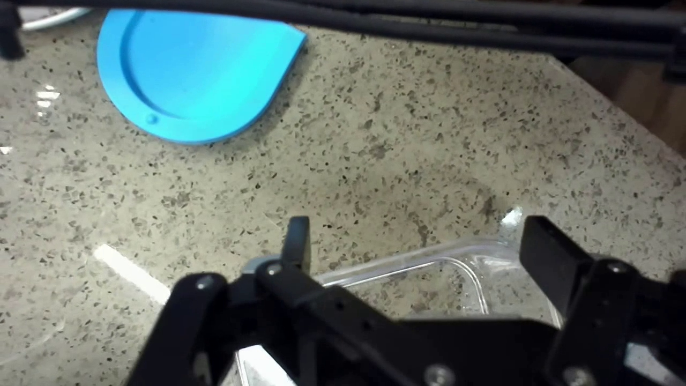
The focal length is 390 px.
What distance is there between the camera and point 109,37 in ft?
0.81

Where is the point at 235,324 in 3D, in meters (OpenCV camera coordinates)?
(-0.032, 0.037, 0.112)

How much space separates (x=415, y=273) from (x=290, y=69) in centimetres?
15.7

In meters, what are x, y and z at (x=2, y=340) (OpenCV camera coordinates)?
(-0.201, 0.086, 0.231)

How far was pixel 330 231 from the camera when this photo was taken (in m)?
0.25

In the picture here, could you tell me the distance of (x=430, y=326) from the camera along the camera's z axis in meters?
0.09

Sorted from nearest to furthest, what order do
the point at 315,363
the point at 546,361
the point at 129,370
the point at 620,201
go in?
the point at 546,361
the point at 315,363
the point at 129,370
the point at 620,201

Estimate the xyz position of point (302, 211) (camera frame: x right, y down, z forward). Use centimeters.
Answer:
(-2.8, 1.1, 25.3)

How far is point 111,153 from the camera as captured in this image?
0.25 metres

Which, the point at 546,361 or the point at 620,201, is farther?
the point at 620,201

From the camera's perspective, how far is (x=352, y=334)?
3.25 inches

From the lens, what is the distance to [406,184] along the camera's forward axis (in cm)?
26.0

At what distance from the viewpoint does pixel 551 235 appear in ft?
0.46

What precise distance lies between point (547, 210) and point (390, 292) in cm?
12.0

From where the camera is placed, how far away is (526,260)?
0.16 meters

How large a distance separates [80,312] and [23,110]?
0.426 feet

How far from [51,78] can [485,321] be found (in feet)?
0.94

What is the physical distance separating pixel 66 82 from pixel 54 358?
168mm

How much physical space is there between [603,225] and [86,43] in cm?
36.2

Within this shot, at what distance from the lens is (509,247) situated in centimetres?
26.2

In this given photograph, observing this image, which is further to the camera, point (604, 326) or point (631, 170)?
point (631, 170)

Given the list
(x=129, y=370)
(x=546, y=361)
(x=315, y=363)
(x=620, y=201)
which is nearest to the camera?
(x=546, y=361)
